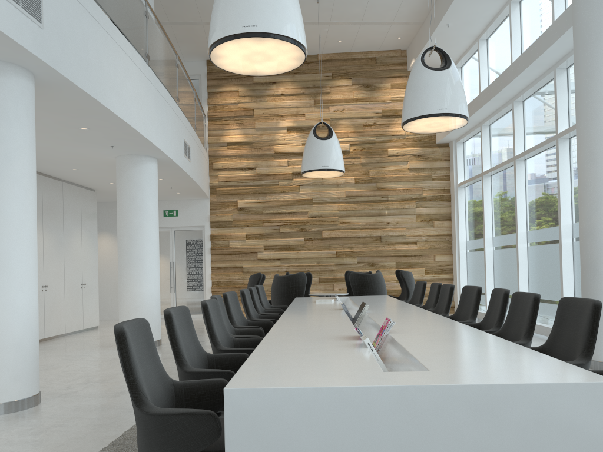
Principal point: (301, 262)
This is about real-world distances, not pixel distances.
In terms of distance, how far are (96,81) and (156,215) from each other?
3.14 metres

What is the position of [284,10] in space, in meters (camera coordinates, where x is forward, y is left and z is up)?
(4.32, 0.14, 2.08)

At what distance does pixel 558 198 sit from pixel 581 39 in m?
2.81

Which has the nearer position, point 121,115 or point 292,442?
point 292,442

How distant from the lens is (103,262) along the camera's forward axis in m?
13.7

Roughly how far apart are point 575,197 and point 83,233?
9.35 meters

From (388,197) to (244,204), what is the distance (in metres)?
3.68

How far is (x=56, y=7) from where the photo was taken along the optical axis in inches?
192

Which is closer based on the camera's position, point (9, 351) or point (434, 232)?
point (9, 351)

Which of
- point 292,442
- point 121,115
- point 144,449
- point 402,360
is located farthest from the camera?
point 121,115

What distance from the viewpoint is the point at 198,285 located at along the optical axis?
537 inches

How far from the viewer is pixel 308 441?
2007mm

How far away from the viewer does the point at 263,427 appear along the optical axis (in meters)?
2.01

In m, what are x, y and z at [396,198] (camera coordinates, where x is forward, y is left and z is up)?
(13.17, -2.38, 1.60)

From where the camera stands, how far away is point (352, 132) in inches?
522

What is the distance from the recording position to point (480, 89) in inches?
444

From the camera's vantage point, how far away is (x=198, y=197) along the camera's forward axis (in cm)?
1329

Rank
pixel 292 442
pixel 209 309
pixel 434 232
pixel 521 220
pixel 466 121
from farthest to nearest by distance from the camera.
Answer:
pixel 434 232
pixel 521 220
pixel 466 121
pixel 209 309
pixel 292 442

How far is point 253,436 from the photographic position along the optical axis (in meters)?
2.01

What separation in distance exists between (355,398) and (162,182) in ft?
31.9

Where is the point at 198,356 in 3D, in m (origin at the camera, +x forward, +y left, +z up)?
(3.46, 0.69, -0.62)

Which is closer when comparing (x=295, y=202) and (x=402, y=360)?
(x=402, y=360)

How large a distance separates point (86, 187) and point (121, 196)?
3.48 m
